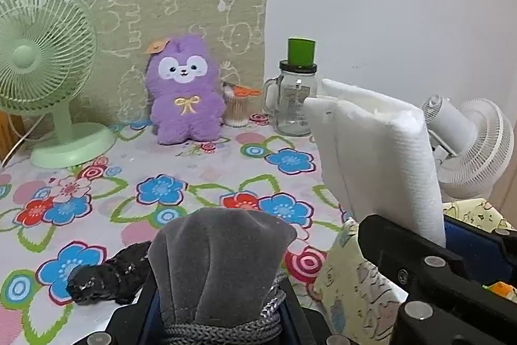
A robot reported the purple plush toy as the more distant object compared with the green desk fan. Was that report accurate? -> Yes
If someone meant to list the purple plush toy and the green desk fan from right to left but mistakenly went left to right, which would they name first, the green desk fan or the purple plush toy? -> The green desk fan
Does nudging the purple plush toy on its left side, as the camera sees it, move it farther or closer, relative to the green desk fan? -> Farther
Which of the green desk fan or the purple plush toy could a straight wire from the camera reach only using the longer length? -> The purple plush toy
